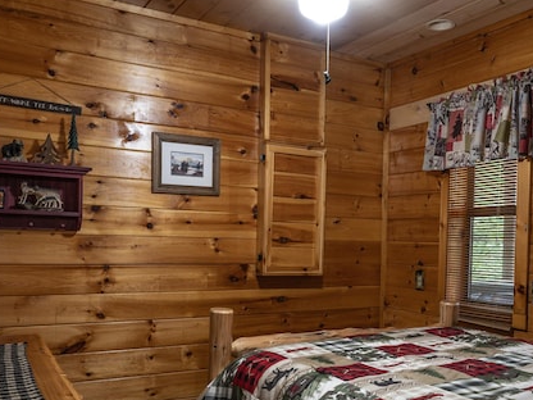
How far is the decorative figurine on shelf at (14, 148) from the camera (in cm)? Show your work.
Endpoints: (0, 150), (24, 150)
Actual size ~ 12.8 cm
Size in the image = 24 - 0 = 24 px
Focal length ~ 510 px
Distance = focal length * actual size / size in the image = 510 * 12.8 / 24 = 272.0 cm
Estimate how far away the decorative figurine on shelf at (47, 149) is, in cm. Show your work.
Endpoints: (48, 134), (48, 164)
Actual size ~ 17.0 cm
Size in the image = 164 - 134 = 30 px
Distance = focal length * actual size / size in the image = 510 * 17.0 / 30 = 289.0 cm
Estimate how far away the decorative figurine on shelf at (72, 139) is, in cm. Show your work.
Endpoints: (73, 114), (72, 165)
Actual size ~ 29.5 cm
Size in the image = sqrt((73 - 72)**2 + (165 - 114)**2) = 51 px
Distance = focal length * actual size / size in the image = 510 * 29.5 / 51 = 295.0 cm
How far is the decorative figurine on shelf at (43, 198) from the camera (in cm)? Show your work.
Endpoints: (17, 196), (63, 206)
Actual size ~ 26.4 cm
Size in the image = sqrt((63 - 17)**2 + (206 - 196)**2) = 47 px
Distance = focal length * actual size / size in the image = 510 * 26.4 / 47 = 286.5 cm
